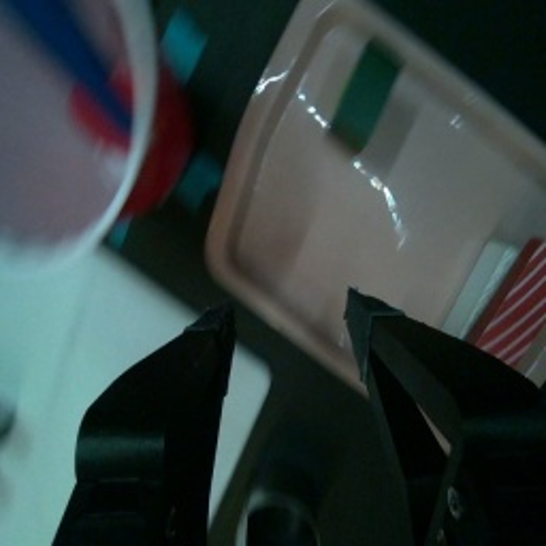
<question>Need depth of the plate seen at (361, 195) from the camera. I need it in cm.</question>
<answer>Approx. 20.7 centimetres</answer>
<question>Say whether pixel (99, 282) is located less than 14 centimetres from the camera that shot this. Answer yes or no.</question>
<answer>No</answer>
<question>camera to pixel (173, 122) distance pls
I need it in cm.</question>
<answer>Approx. 17.0 centimetres</answer>
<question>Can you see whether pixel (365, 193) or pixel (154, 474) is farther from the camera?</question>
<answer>Pixel (365, 193)</answer>
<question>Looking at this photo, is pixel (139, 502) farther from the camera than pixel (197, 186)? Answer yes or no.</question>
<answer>No</answer>
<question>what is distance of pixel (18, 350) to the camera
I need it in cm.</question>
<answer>Approx. 23.9 centimetres</answer>
